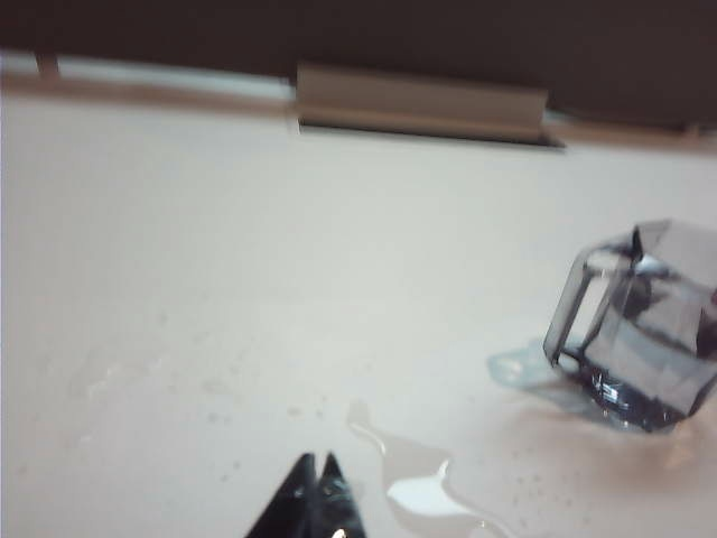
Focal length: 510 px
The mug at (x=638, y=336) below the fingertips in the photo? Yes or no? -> No
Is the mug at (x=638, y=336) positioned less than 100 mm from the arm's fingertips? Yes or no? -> No
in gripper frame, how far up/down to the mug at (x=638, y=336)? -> Down 82 mm
